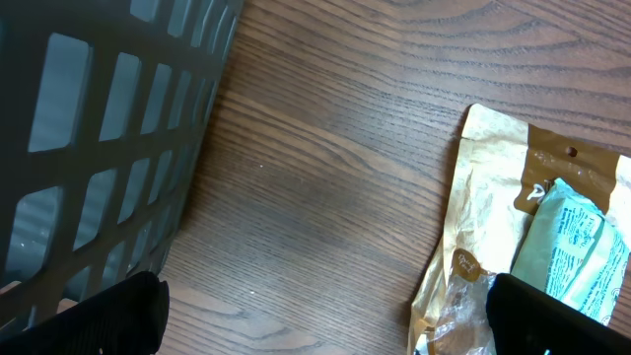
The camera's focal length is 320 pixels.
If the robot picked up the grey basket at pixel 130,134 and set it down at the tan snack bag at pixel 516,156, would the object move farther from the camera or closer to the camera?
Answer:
farther
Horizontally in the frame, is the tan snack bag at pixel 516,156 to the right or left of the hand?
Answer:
right
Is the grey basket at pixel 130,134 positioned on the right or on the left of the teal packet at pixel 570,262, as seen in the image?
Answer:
left
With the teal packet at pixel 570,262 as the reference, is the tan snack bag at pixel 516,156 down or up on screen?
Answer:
up
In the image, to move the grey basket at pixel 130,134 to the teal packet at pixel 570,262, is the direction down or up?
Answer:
down
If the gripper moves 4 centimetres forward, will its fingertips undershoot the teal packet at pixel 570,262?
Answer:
Yep.
